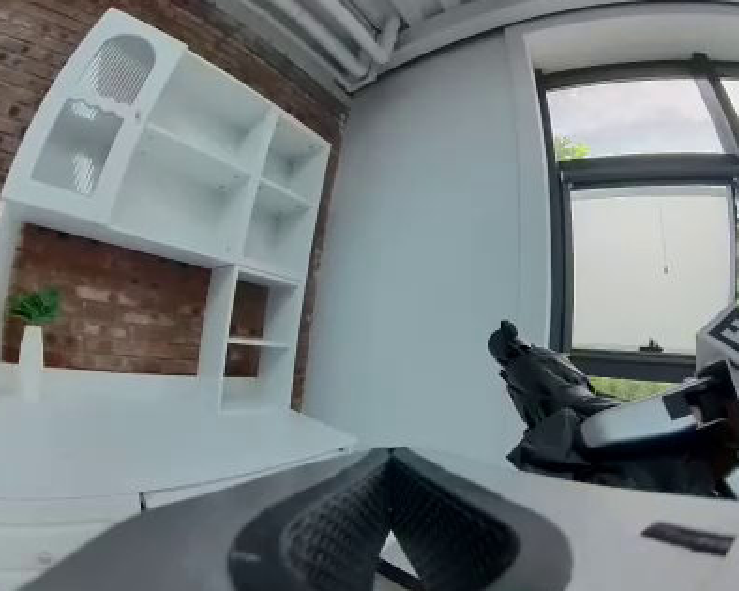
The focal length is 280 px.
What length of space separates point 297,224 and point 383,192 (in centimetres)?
50.0

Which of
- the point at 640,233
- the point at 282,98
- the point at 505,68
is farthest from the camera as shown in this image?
the point at 282,98

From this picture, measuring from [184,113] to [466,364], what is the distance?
5.031 ft

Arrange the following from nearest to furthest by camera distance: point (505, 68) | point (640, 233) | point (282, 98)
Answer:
1. point (640, 233)
2. point (505, 68)
3. point (282, 98)

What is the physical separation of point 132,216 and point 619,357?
1.90 meters

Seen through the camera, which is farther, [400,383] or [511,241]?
[400,383]

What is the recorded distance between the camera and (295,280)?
114.8 cm

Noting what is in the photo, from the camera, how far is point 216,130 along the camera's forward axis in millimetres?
1091

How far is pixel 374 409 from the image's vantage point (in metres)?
1.21

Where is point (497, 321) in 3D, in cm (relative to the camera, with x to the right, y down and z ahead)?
(47.0, 9.4, 97.5)

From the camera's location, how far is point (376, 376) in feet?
4.08

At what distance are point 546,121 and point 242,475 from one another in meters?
1.91

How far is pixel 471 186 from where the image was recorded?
1149 mm

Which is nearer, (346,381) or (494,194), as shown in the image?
(494,194)

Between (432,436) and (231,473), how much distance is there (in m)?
0.76

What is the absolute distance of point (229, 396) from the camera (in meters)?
1.06

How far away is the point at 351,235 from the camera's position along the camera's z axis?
1539 millimetres

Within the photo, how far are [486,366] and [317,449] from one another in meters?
0.65

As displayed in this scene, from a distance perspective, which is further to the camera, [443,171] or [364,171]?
[364,171]

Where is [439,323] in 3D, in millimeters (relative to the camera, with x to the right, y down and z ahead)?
(283, 113, 1111)

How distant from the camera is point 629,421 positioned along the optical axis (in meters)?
0.14

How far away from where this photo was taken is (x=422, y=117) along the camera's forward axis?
4.640 feet

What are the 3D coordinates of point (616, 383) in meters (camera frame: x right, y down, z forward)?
(1.061, 0.371, 0.940)
